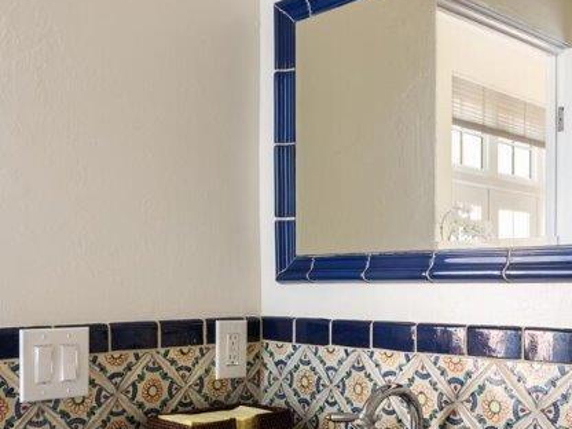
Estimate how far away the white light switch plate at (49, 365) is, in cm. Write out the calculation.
Edge pixels: (54, 327), (54, 400)
Real size ≈ 12.4 cm
Apparent size = 400 − 327 = 73 px
Focal length ≈ 790 px
Distance = focal length × real size / apparent size = 790 × 12.4 / 73 = 134.2 cm
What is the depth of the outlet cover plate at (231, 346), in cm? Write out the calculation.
Edge pixels: (231, 319), (231, 379)
Real size ≈ 12.3 cm
Apparent size = 379 − 319 = 60 px
Distance = focal length × real size / apparent size = 790 × 12.3 / 60 = 161.9 cm
